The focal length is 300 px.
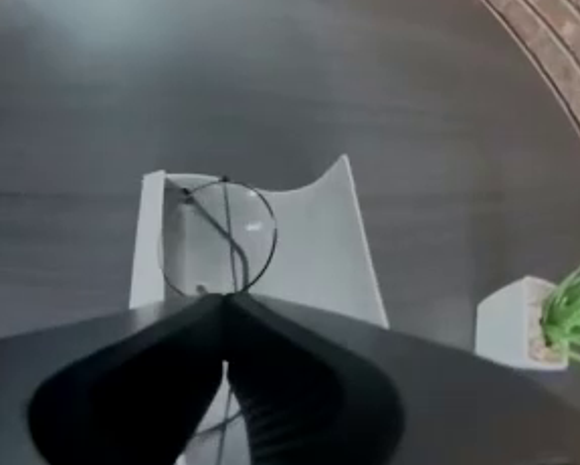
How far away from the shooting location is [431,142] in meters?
0.248

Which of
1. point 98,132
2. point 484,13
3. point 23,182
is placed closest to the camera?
point 23,182

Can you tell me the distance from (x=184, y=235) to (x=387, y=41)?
0.292 m

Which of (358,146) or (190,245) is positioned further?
(358,146)

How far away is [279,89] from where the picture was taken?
0.212 meters

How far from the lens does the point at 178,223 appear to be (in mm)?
157

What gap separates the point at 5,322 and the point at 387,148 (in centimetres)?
26.3

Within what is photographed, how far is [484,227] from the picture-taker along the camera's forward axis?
23.6cm

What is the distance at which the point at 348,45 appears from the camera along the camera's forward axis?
0.260 m

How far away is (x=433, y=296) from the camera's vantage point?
0.655 ft

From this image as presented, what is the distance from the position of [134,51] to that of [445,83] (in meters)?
0.309

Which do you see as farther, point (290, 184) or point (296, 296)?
point (290, 184)

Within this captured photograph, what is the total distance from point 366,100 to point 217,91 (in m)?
0.126

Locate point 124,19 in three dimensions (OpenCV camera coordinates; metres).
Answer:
(-0.135, -0.173, 0.185)

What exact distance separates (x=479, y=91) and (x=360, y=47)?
0.530ft

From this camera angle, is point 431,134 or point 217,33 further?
point 431,134

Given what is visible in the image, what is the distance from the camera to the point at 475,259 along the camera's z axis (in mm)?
223

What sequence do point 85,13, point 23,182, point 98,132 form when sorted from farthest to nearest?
point 85,13
point 98,132
point 23,182

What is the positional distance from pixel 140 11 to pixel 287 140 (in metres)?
0.178

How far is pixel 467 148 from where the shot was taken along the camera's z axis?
0.865 feet

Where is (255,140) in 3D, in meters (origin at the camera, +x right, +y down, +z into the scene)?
(-0.021, -0.059, 0.191)

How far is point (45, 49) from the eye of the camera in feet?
0.503

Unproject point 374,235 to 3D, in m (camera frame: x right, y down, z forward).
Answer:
(0.053, 0.003, 0.198)
